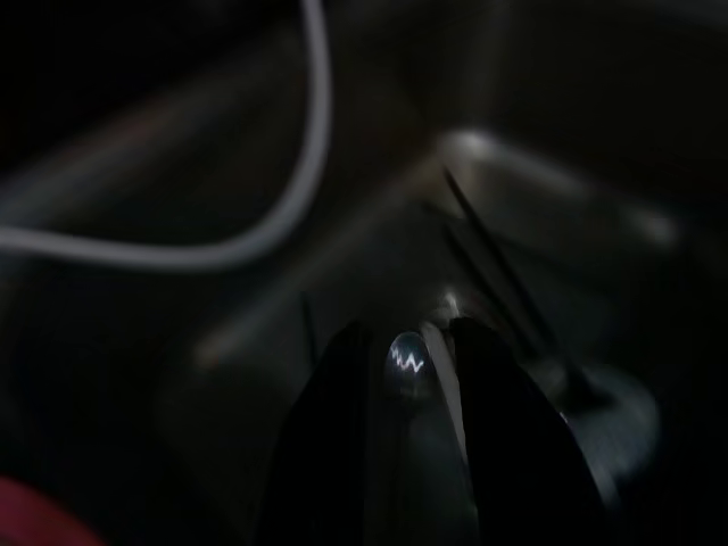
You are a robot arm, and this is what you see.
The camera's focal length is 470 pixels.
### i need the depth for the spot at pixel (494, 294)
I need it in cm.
The distance from the camera to the spot at pixel (494, 294) is 44.4 cm.

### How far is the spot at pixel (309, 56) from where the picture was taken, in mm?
The camera is separated from the spot at pixel (309, 56) by 343 mm.

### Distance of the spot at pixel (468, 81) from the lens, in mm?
The range from the camera to the spot at pixel (468, 81) is 484 mm.

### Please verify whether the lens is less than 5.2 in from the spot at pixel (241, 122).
No

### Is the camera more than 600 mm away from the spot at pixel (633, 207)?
No

